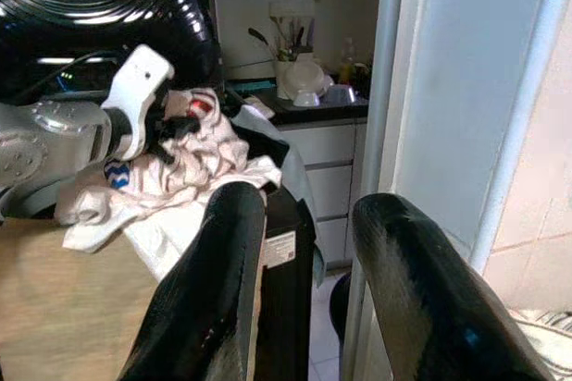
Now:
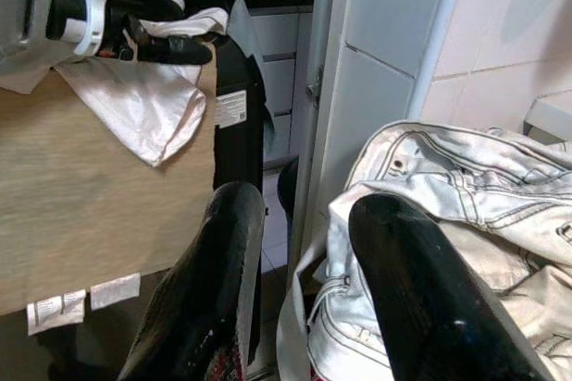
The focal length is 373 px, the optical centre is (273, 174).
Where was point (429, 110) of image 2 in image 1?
[489, 281]
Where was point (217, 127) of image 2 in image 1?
[265, 267]
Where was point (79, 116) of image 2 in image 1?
[133, 265]
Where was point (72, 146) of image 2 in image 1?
[125, 291]
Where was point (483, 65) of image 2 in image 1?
[551, 232]
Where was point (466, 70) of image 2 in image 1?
[530, 239]
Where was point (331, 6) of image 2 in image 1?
[381, 160]
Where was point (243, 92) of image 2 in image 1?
[293, 233]
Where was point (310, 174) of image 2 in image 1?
[361, 316]
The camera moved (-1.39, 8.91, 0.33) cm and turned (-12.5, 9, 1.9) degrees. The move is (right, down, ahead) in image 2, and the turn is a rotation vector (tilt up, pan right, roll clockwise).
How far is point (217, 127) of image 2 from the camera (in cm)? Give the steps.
Match in image 1: (265, 267)
Lens distortion: small
With the camera's turn undone = (265, 267) rotated by (12.5, -9, -1.9) degrees = (208, 186)
Disparity in y = 186 − 127 = 59 px
Pixels from centre = 186 − 174 = 12 px
Depth = (focal length × move down − pixels from centre × move ahead) / disparity = (373 × 8.91 − 12 × 0.33) / 59 = (3323.43 − 3.96) / 59 = 3319.47 / 59 = 56.3 cm
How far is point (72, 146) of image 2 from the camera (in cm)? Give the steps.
Match in image 1: (125, 291)
Lens distortion: small
With the camera's turn undone = (125, 291) rotated by (12.5, -9, -1.9) degrees = (64, 217)
Disparity in y = 217 − 146 = 71 px
Pixels from centre = 217 − 174 = 43 px
Depth = (focal length × move down − pixels from centre × move ahead) / disparity = (373 × 8.91 − 43 × 0.33) / 71 = (3323.43 − 14.19) / 71 = 3309.24 / 71 = 46.6 cm
